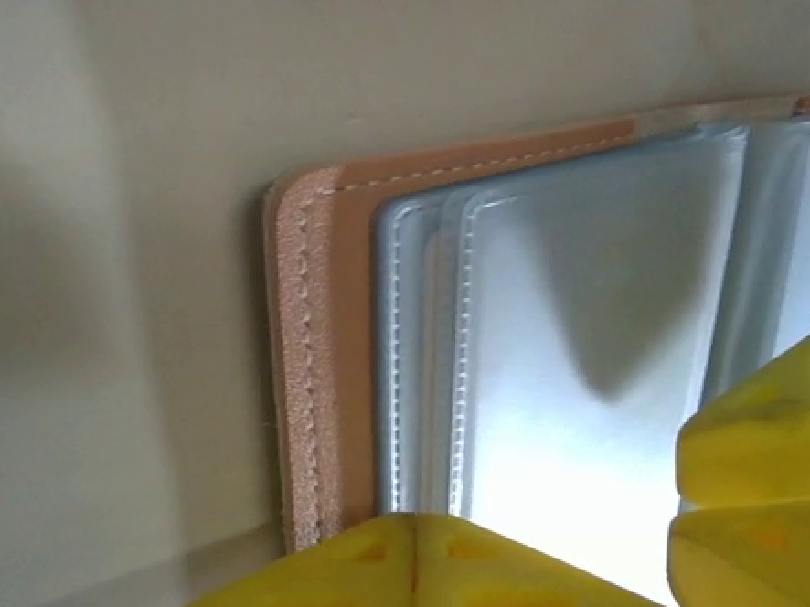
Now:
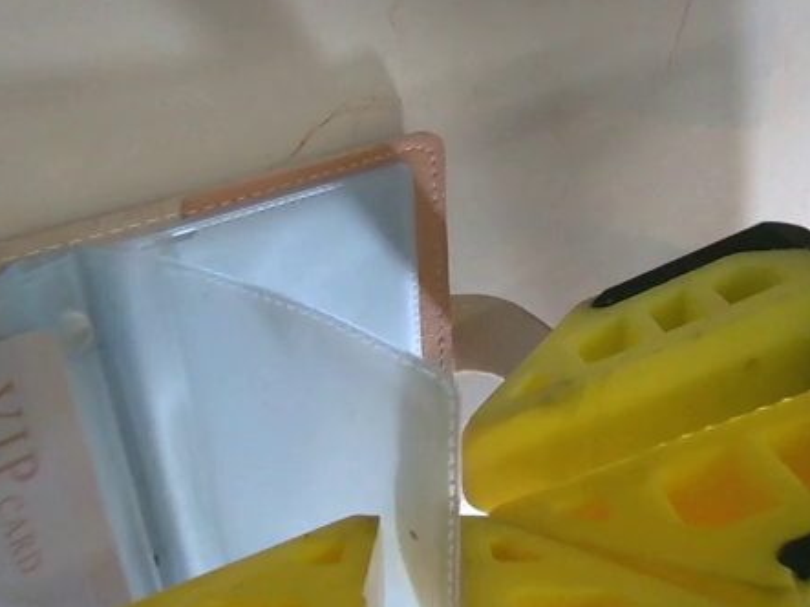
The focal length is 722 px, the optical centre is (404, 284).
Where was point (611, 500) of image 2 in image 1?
moved
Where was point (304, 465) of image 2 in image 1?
out of view
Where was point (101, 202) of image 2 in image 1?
[758, 86]
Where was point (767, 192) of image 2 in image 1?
out of view
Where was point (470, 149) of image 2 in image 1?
out of view
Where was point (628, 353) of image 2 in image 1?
moved
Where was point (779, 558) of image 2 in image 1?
on the gripper
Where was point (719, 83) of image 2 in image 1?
out of view
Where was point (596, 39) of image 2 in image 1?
out of view
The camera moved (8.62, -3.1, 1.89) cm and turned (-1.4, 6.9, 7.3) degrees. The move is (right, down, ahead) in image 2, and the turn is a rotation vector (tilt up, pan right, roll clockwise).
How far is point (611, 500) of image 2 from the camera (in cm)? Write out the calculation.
In image 1: it moved, so can't triangulate
Depth by eye ≈ 8.4 cm
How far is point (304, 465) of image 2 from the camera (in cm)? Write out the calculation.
In image 1: out of view, so can't triangulate
Depth by eye ≈ 13.3 cm
